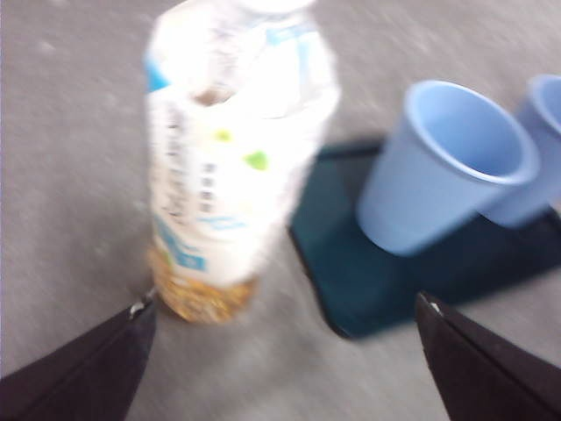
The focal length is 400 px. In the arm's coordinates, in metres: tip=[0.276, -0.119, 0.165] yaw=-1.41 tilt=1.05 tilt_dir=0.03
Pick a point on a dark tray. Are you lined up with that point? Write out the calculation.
Dark tray: pixel (366, 287)
Where the gripper would land if lowered vertically: (236, 412)
Offset right in the picture ≈ 0.087 m
Offset up in the picture ≈ 0.085 m
Picture right, in the arm's axes = (cos(yaw), sin(yaw)) = (cos(-1.41), sin(-1.41)) = (0.160, -0.987)
Picture up, in the arm's axes = (-sin(yaw), cos(yaw)) = (0.987, 0.160)
Move = offset right × picture right + offset up × picture up = 0.087 × (0.160, -0.987) + 0.085 × (0.987, 0.160) = (0.098, -0.072) m
Target = tip + move = (0.276, -0.119) + (0.098, -0.072) = (0.374, -0.191) m
Length of the move = √(0.098² + (-0.072)²) = 0.122 m
Lined up (within 0.02 m)? 0.122 ≥ 0.02, so no
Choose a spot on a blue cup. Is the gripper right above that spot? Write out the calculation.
Blue cup: pixel (409, 203)
Where the gripper would land if lowered vertically: (236, 412)
Offset right in the picture ≈ 0.095 m
Offset up in the picture ≈ 0.113 m
Picture right, in the arm's axes = (cos(yaw), sin(yaw)) = (cos(-1.41), sin(-1.41)) = (0.160, -0.987)
Picture up, in the arm's axes = (-sin(yaw), cos(yaw)) = (0.987, 0.160)
Move = offset right × picture right + offset up × picture up = 0.095 × (0.160, -0.987) + 0.113 × (0.987, 0.160) = (0.127, -0.076) m
Target = tip + move = (0.276, -0.119) + (0.127, -0.076) = (0.403, -0.195) m
Length of the move = √(0.127² + (-0.076)²) = 0.148 m
Lined up (within 0.02 m)? 0.148 ≥ 0.02, so no
